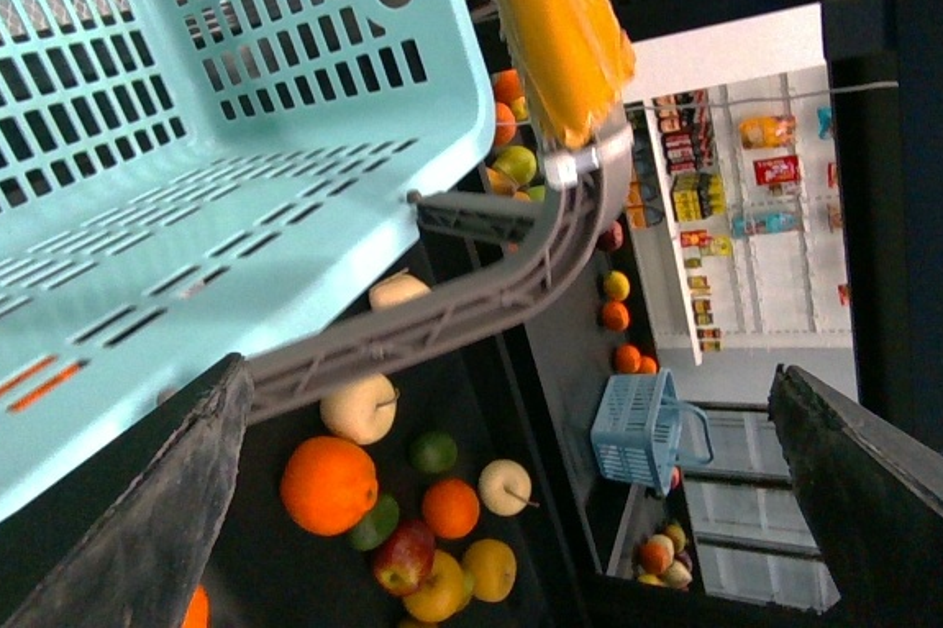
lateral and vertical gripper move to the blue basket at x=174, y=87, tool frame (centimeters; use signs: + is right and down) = [-18.1, 5.2]
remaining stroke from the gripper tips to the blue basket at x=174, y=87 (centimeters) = 32.5
